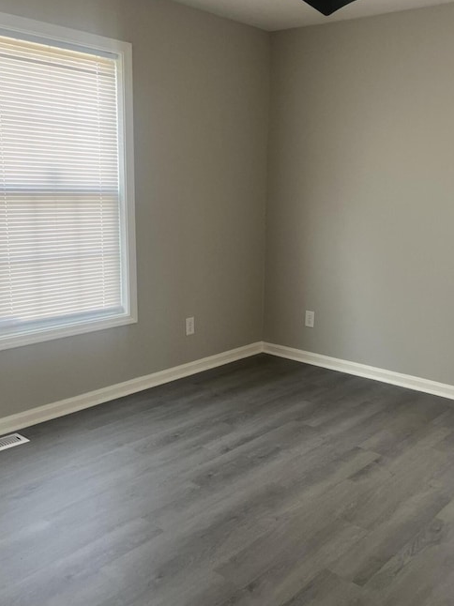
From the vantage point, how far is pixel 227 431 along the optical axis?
11.0 ft

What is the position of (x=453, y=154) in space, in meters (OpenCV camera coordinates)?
(1.41, -0.93, 3.73)

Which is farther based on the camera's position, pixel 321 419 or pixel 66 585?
pixel 321 419

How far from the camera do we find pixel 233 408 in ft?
12.1

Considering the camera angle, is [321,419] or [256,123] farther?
[256,123]

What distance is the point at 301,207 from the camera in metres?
4.56

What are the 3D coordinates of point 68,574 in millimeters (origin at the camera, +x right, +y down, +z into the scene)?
(-557, 953, 2126)

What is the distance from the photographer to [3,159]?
3.13 m

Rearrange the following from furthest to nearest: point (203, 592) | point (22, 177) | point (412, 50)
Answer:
point (412, 50), point (22, 177), point (203, 592)

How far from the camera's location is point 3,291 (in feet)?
10.6

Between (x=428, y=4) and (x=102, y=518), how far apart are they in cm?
341

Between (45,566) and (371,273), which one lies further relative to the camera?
(371,273)

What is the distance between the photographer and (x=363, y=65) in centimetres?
406

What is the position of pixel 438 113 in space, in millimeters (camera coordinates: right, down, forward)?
(1327, -1191, 3760)

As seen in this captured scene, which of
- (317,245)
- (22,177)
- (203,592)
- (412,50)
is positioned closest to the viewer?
(203,592)

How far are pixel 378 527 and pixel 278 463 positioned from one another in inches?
26.2

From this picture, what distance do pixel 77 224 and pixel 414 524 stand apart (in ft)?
7.82

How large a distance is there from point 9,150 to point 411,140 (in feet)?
8.01

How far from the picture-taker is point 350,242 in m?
4.31

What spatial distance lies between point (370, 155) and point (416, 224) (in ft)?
1.93

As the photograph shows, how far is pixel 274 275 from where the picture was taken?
190 inches

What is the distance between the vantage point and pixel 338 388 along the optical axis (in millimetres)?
4057

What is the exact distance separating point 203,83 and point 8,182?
159 centimetres
